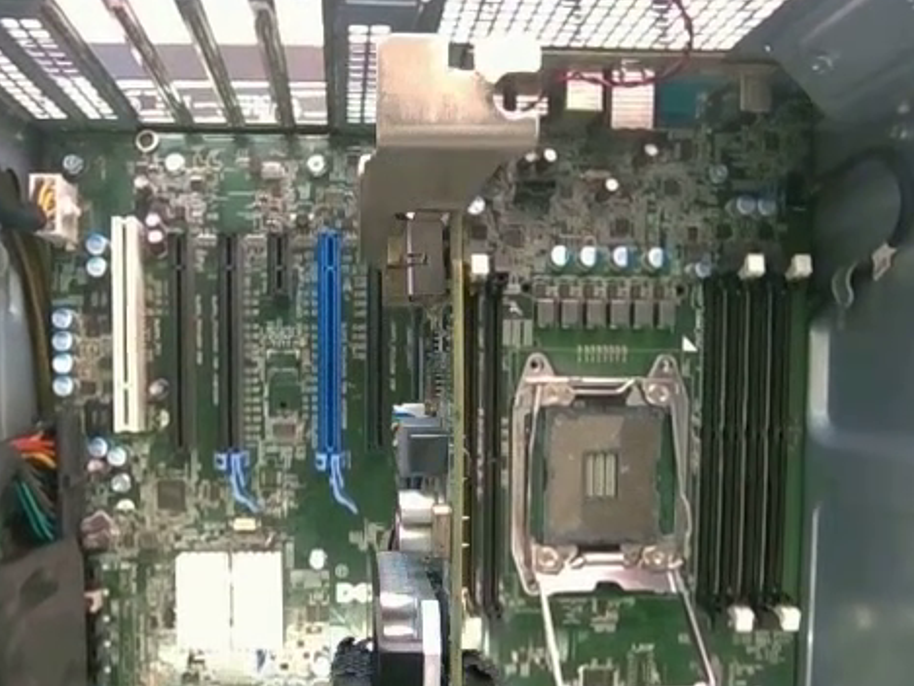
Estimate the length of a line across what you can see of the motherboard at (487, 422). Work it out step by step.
Real span ≈ 30.5 cm
Opposite edges: (86, 417), (801, 427)
Span in the image = √((801 − 86)² + (427 − 417)²) = 715 px
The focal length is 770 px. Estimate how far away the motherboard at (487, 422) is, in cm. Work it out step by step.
Distance = focal length × real span ÷ span in the image = 770 × 30.5 ÷ 715 = 32.8 cm
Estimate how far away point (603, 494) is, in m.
0.33
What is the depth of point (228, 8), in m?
0.22
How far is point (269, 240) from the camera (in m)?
0.31
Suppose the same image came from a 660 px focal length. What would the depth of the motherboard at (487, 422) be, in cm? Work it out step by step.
Distance = focal length × real span ÷ span in the image = 660 × 30.5 ÷ 715 = 28.2 cm
